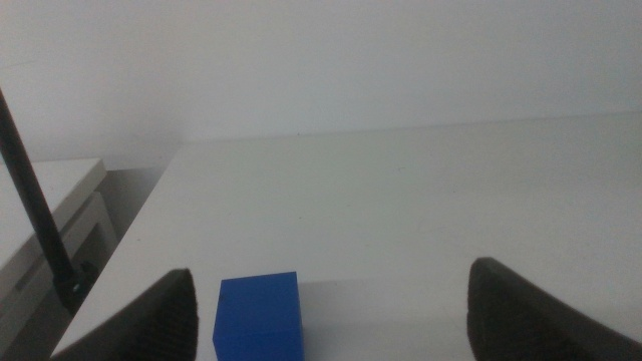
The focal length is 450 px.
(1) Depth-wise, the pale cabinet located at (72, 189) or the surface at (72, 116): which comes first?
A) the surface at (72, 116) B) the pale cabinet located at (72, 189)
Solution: B)
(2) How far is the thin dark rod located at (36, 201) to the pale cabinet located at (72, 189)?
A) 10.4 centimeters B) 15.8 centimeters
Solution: A)
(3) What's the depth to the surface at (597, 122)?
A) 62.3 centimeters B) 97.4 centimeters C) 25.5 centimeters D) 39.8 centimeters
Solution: A)
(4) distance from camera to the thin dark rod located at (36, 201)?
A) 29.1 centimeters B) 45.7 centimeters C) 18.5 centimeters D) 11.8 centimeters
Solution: B)
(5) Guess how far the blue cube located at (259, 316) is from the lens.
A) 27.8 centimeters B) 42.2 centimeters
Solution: A)
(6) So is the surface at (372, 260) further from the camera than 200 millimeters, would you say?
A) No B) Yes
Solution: B)
